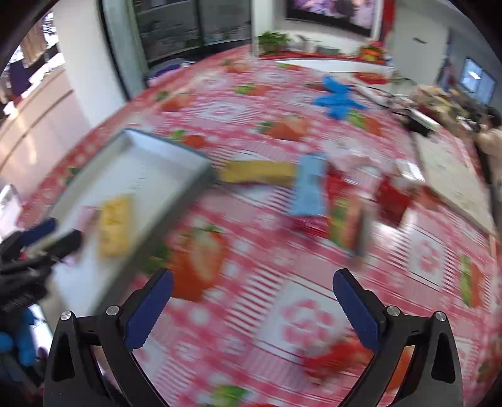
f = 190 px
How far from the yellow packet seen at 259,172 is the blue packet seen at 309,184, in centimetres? Just about 5.8 cm.
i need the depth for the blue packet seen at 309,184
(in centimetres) It's roughly 19.1 cm from the lens.
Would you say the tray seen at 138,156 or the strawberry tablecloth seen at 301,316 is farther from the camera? The tray, it's more distant.
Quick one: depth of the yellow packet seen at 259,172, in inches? Its depth is about 8.4 in.
